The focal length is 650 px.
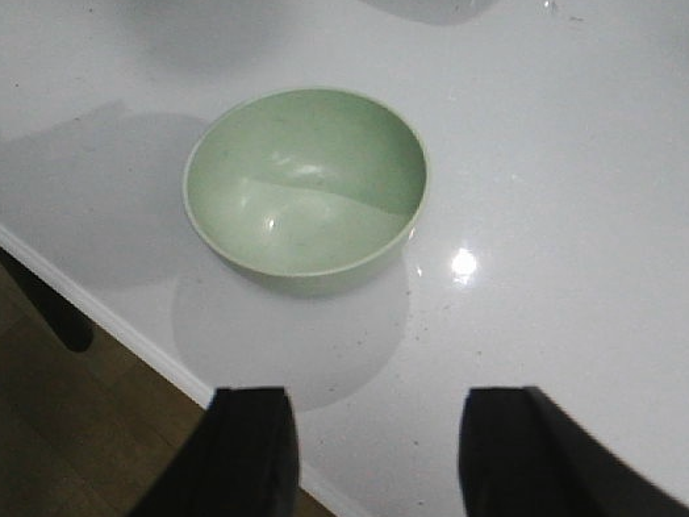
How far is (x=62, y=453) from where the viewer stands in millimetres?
1122

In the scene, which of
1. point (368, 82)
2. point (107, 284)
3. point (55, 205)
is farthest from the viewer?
point (368, 82)

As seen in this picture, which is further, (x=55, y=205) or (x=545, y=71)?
(x=545, y=71)

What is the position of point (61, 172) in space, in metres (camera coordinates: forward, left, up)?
(0.434, 0.186, 0.056)

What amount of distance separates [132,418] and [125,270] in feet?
2.767

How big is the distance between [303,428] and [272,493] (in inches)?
9.87

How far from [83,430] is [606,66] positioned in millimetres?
1026

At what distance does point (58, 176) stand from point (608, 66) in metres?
0.392

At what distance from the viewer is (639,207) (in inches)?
15.80

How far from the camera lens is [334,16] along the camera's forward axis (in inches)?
20.30

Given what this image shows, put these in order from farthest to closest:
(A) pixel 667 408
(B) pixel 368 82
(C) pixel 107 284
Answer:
(B) pixel 368 82, (C) pixel 107 284, (A) pixel 667 408

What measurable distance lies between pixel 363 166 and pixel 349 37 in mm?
157

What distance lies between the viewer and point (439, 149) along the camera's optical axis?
43.3 cm

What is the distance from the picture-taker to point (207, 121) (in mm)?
455

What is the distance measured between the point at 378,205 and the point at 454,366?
0.352ft

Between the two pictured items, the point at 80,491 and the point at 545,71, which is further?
the point at 80,491

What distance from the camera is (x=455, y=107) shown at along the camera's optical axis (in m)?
0.456

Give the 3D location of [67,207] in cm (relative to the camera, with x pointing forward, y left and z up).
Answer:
(41.7, 17.5, 3.2)

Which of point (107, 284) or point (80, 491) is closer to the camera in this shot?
point (107, 284)

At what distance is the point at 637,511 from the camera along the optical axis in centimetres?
7.5

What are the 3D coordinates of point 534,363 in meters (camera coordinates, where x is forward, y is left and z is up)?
(0.346, -0.102, -0.057)

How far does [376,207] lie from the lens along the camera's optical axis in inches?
15.42

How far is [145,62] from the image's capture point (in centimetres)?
49.2
